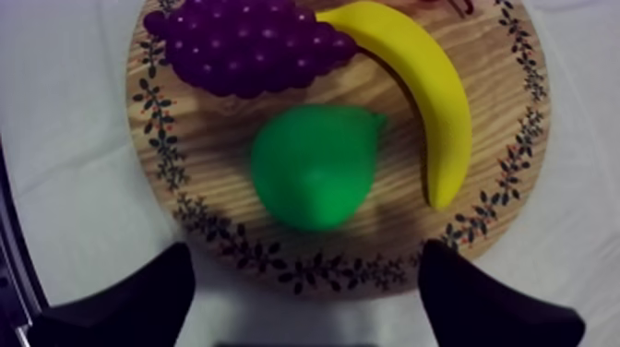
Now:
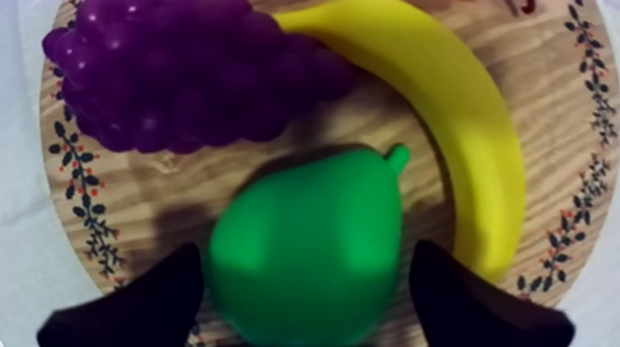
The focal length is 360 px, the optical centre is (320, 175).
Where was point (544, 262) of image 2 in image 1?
[499, 182]
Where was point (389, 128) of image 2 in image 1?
[379, 87]
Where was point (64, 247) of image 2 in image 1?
[131, 178]
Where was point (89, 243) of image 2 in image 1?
[159, 166]
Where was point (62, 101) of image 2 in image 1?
[148, 64]
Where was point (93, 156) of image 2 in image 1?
[171, 102]
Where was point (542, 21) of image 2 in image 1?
[481, 20]
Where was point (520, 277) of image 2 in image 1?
[482, 191]
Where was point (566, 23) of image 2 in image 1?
[499, 20]
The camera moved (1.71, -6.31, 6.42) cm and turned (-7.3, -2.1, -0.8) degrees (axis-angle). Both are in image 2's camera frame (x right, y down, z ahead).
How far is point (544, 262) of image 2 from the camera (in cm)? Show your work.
Match in image 1: (499, 182)
Lens distortion: too large to triangulate
Depth by eye ≈ 14.7 cm
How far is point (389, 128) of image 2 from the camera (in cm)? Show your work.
Match in image 1: (379, 87)
Lens distortion: small
With the camera's turn undone = (379, 87) rotated by (7.3, 2.1, 0.8) degrees = (397, 37)
Parallax in y = 37 − 128 = -91 px
Pixels from centre = 37 − 175 = -138 px
Depth = (focal length × move down − pixels from centre × move ahead) / parallax = (360 × (-6.31) − (-138) × 6.42) / (-91) = (-2271.6 − (-885.96)) / (-91) = -1385.64 / (-91) = 15.2 cm
